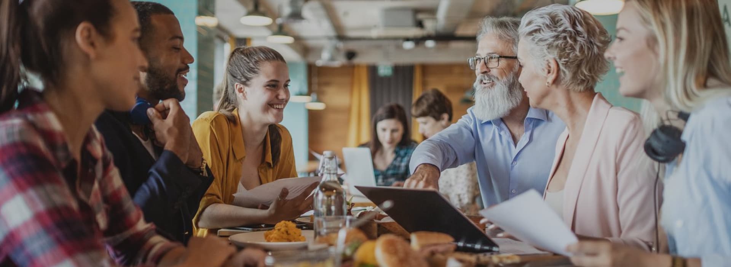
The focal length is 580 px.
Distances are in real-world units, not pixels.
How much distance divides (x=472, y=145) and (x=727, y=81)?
4.62ft

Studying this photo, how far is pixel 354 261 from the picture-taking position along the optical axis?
114cm

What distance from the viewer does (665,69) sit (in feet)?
4.42

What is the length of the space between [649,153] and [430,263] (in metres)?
0.59

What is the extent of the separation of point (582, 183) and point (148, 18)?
148 centimetres

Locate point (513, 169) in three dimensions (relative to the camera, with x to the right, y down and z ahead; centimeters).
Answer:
(63, 15, 249)

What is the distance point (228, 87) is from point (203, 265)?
1.77m

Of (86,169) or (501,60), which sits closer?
(86,169)

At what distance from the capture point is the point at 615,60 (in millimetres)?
1473

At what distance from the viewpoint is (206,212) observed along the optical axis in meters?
2.23

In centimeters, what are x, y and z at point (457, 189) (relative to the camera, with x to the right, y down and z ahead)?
(70, 43, 441)

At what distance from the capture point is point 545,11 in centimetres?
205

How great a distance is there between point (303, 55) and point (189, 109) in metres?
7.87

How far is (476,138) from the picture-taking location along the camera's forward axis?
2.68 metres

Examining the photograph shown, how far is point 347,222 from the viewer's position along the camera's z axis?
1.56 m

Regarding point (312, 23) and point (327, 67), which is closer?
point (312, 23)

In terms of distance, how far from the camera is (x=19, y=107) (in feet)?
3.60

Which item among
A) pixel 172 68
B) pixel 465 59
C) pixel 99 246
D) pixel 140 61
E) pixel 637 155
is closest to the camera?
pixel 99 246

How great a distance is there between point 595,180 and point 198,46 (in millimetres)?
4815

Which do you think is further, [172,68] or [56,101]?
[172,68]

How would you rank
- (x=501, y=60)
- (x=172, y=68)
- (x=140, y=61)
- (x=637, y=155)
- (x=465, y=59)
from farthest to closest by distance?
(x=465, y=59), (x=501, y=60), (x=172, y=68), (x=637, y=155), (x=140, y=61)

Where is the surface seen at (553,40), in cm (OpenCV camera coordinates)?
(63, -31, 196)

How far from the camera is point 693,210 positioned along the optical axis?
1.23 meters
